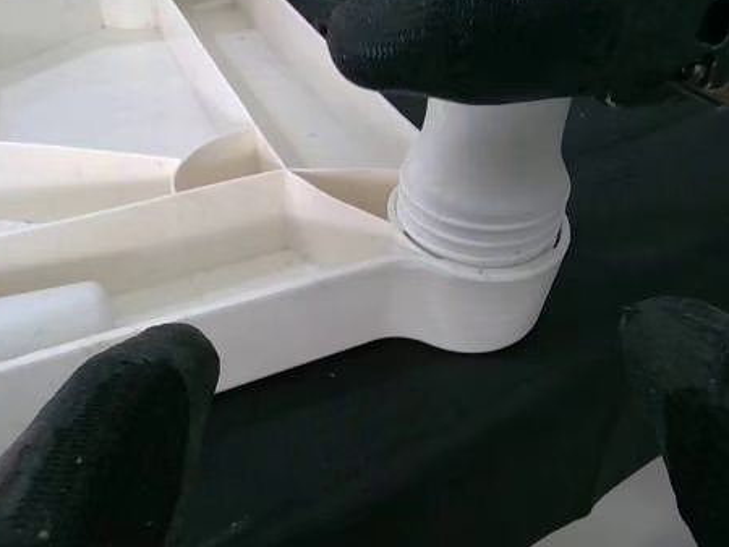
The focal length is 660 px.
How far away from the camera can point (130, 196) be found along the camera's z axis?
235 millimetres

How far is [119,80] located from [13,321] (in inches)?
7.10

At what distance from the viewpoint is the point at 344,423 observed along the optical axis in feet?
0.648

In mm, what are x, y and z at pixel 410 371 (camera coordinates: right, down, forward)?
(15, 32, 211)

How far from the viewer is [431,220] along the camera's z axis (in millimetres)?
191

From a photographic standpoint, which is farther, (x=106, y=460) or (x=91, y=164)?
(x=91, y=164)

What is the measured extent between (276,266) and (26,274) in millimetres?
78

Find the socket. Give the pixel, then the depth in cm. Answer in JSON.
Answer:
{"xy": [483, 279], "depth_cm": 19.3}

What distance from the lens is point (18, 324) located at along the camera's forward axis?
0.172m

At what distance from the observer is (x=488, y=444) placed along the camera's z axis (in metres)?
0.205

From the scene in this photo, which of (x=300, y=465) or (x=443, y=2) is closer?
(x=443, y=2)

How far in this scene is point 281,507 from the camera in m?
0.180

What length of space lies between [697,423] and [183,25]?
1.008ft

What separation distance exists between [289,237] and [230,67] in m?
0.148

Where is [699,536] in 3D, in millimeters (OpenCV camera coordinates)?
(40, 32, 77)

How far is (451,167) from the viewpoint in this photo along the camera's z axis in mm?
180

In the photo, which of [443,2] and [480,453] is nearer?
[443,2]

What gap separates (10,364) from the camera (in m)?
0.157
